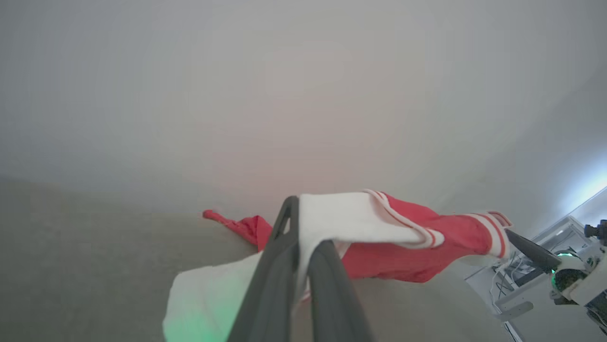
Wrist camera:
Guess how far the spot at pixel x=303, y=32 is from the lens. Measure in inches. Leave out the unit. 12.7
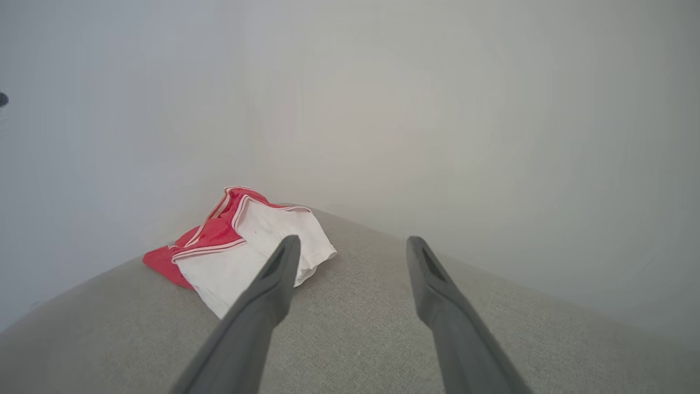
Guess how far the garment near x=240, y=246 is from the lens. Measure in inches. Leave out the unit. 13.4
